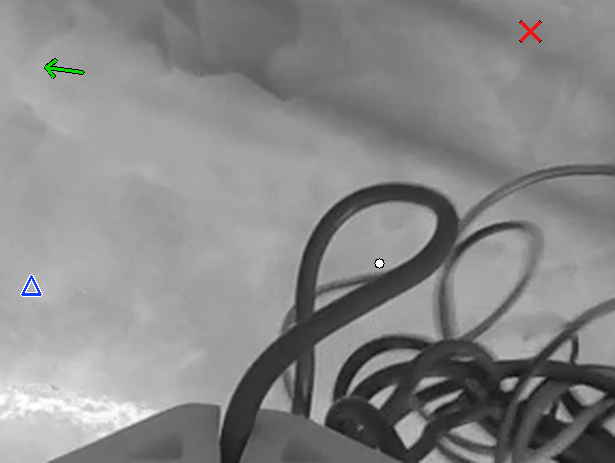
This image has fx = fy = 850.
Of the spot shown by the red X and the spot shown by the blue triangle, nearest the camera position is the spot shown by the blue triangle.
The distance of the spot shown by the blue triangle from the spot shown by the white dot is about 0.10 m.
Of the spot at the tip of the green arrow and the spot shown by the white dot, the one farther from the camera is the spot shown by the white dot.
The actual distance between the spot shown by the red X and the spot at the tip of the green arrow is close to 0.15 m.
